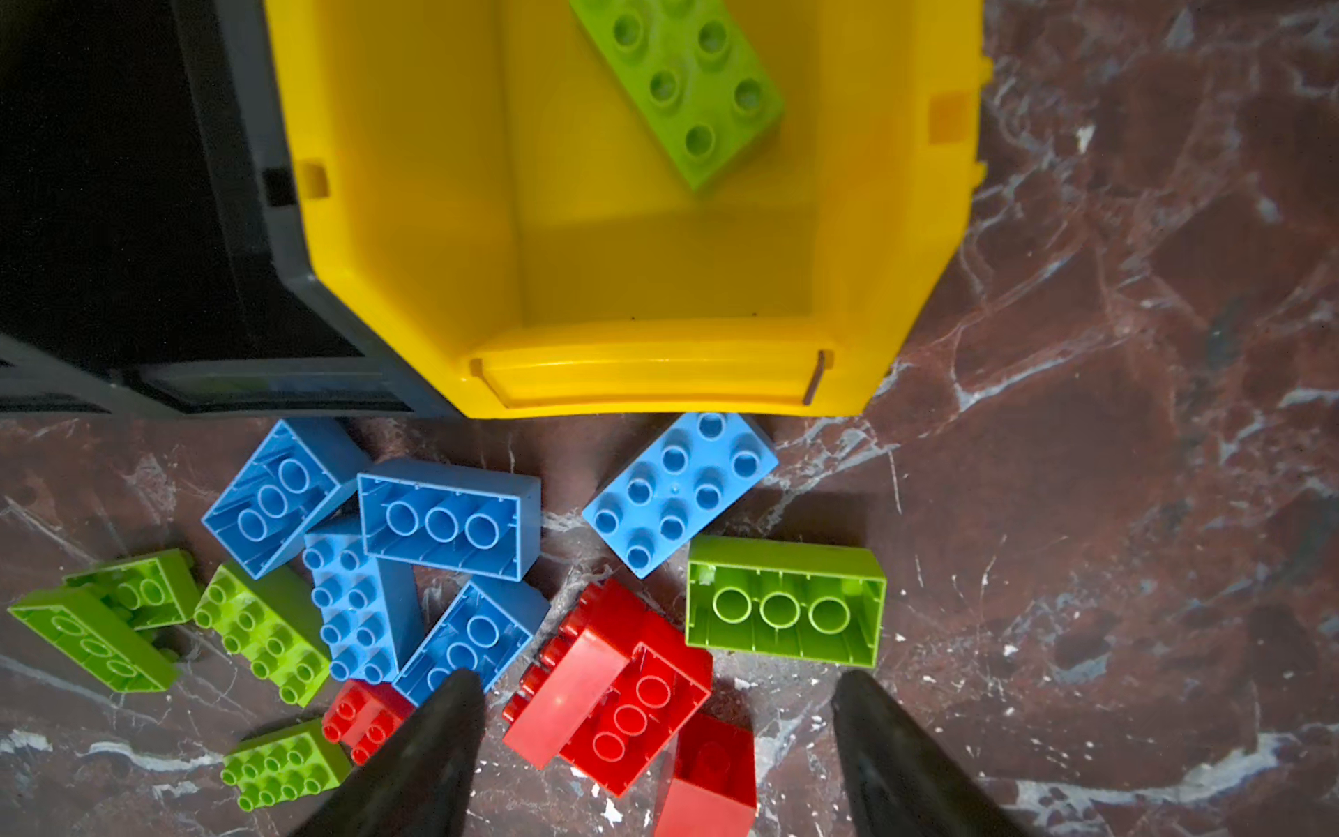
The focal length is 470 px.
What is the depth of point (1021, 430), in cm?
15.5
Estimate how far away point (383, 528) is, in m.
0.188
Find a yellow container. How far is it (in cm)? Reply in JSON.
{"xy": [513, 236], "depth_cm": 16.3}
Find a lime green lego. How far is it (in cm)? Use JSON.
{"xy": [783, 600], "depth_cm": 16.9}
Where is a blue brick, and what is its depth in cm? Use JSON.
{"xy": [295, 480], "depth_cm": 18.6}
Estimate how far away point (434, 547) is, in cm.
18.4
